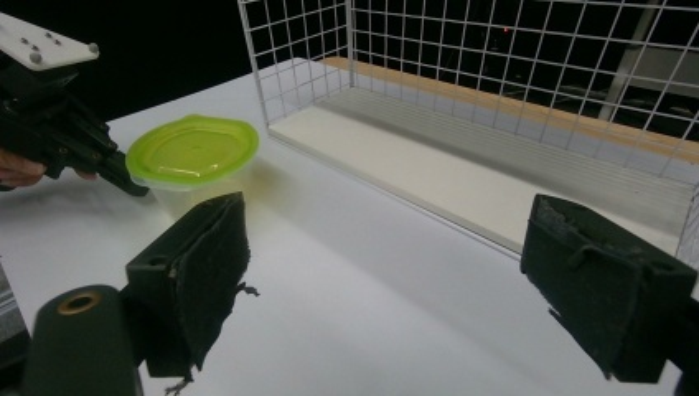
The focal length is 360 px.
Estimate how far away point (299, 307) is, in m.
0.24
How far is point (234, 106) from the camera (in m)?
0.52
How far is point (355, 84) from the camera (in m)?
0.52
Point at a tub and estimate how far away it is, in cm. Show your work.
Location: (190, 155)
Edges: (138, 183), (256, 137)
Span in the image = √((256 - 138)² + (183 - 137)²) = 127 px
True span ≈ 10.3 cm
Distance = focal length · true span / span in the image = 360 · 10.3 / 127 = 29.2 cm
